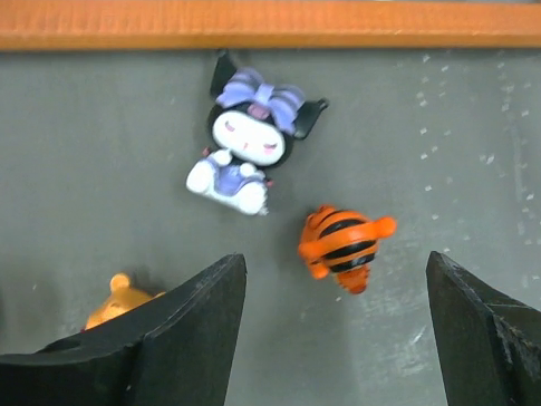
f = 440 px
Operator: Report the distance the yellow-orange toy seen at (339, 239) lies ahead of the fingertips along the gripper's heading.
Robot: 0.8cm
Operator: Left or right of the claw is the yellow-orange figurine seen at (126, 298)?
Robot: Left
